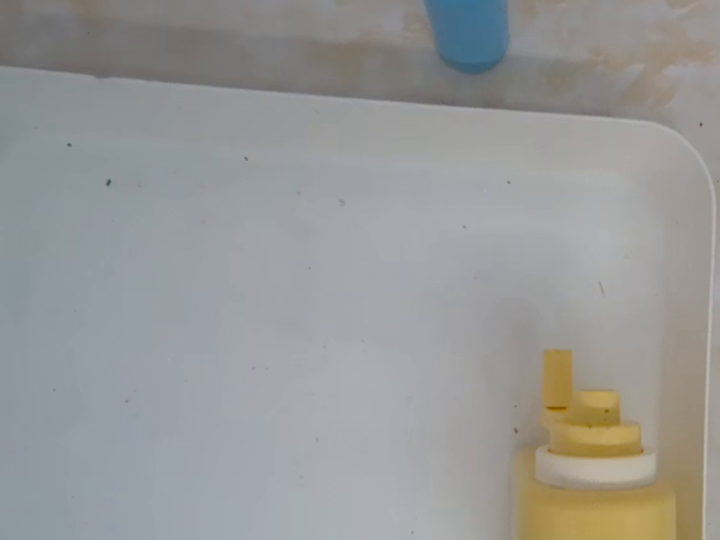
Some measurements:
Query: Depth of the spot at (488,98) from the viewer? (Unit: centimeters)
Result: About 25.9 cm
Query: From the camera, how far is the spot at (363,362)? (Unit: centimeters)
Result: About 25.6 cm
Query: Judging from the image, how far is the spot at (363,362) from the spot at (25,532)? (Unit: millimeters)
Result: About 129 mm
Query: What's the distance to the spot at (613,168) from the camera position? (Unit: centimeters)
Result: About 23.9 cm
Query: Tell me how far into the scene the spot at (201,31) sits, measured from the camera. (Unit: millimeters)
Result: About 287 mm
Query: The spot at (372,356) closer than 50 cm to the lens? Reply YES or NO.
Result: YES
